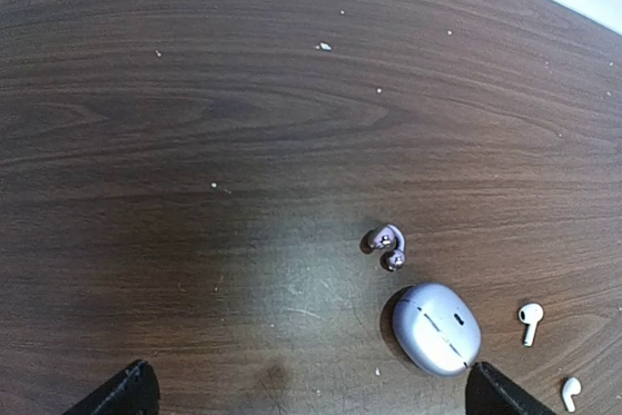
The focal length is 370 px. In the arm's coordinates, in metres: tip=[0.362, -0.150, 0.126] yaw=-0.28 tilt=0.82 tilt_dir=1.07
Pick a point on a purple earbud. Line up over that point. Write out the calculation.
Purple earbud: at (388, 243)
Spot straight below the gripper: (263, 360)
Gap right in the image ≈ 0.074 m
Gap up in the image ≈ 0.070 m
Image right, in the arm's axes = (cos(yaw), sin(yaw)) = (cos(-0.28), sin(-0.28)) = (0.961, -0.276)
Image up, in the arm's axes = (-sin(yaw), cos(yaw)) = (0.276, 0.961)
Move = gap right · image right + gap up · image up = 0.074 · (0.961, -0.276) + 0.070 · (0.276, 0.961) = (0.090, 0.047) m
New position = tip + move = (0.362, -0.150) + (0.090, 0.047) = (0.452, -0.103) m
Distance to move = √(0.090² + 0.047²) = 0.102 m
Already lined up (within 0.02 m)? 0.102 ≥ 0.02, so no
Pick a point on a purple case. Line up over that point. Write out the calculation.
Purple case: at (437, 328)
Spot straight below the gripper: (263, 360)
Gap right in the image ≈ 0.096 m
Gap up in the image ≈ 0.016 m
Image right, in the arm's axes = (cos(yaw), sin(yaw)) = (cos(-0.28), sin(-0.28)) = (0.961, -0.276)
Image up, in the arm's axes = (-sin(yaw), cos(yaw)) = (0.276, 0.961)
Move = gap right · image right + gap up · image up = 0.096 · (0.961, -0.276) + 0.016 · (0.276, 0.961) = (0.097, -0.011) m
New position = tip + move = (0.362, -0.150) + (0.097, -0.011) = (0.459, -0.161) m
Distance to move = √(0.097² + (-0.011)²) = 0.098 m
Already lined up (within 0.02 m)? 0.098 ≥ 0.02, so no
